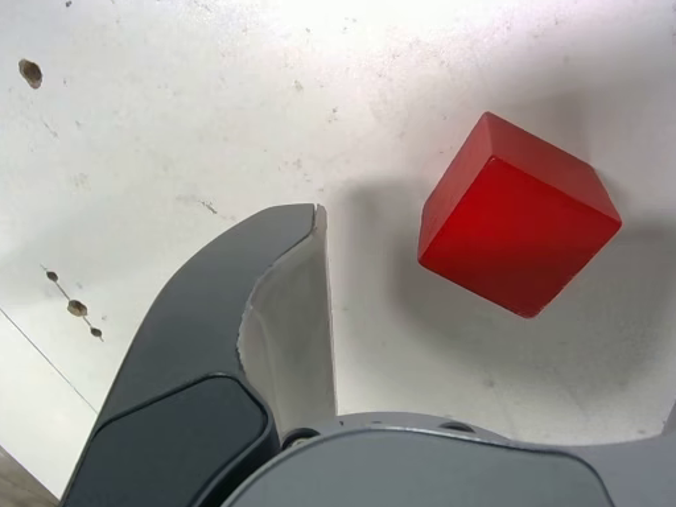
What's the front-to-back distance from the small matte red cube @ (518, 215) to the point at (49, 472), relative to the camera? Measure in meters.
Answer: 0.214m, approximately.
Who's closer to the camera, the point at (337, 140) or the point at (91, 347)?
Answer: The nearer one is the point at (337, 140).
The point at (159, 189) or the point at (5, 306): which one is nearer the camera?
Answer: I'd say the point at (159, 189).
The point at (343, 180) is how far from the camera? Measure in meters.
Answer: Roughly 0.191m.
Say the depth of the point at (658, 213). Measure in meters.
Answer: Somewhere near 0.175m.
